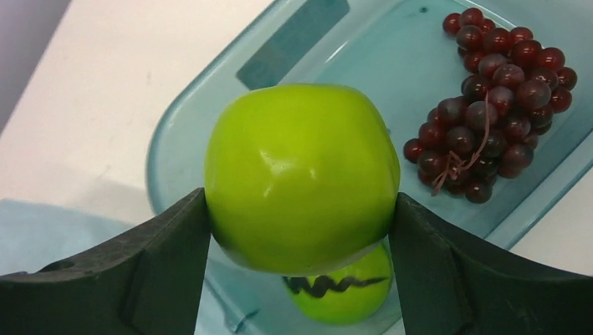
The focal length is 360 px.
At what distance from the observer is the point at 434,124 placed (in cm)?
26.5

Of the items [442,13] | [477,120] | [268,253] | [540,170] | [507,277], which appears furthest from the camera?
[442,13]

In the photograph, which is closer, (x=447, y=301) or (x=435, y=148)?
(x=447, y=301)

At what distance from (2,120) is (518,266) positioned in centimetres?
65.4

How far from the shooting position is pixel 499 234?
0.696 ft

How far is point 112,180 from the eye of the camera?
40.7 centimetres

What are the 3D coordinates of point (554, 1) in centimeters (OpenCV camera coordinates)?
(21.1, -13.5, 28.1)

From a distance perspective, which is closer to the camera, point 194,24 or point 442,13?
point 442,13

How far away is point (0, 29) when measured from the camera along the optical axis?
1.620 feet

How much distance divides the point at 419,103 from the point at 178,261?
27.6 cm

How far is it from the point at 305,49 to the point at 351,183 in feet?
0.829

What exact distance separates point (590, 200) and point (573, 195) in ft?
0.037

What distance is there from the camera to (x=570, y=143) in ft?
0.918

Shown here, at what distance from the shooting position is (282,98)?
12.8 centimetres

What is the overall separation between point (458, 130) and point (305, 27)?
164 mm

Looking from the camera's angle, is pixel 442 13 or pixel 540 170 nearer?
pixel 540 170

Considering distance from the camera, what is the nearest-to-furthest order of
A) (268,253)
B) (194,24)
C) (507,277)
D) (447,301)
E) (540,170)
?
1. (507,277)
2. (447,301)
3. (268,253)
4. (540,170)
5. (194,24)

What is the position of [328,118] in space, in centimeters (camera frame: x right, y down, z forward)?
(1.1, -1.7, 12.2)

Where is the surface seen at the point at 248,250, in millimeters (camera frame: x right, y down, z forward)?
(-16, 28, 126)

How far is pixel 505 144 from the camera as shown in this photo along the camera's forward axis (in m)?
0.244

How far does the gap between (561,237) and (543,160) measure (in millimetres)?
60

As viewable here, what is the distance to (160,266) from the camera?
0.305 feet

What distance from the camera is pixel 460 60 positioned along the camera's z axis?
0.322 meters
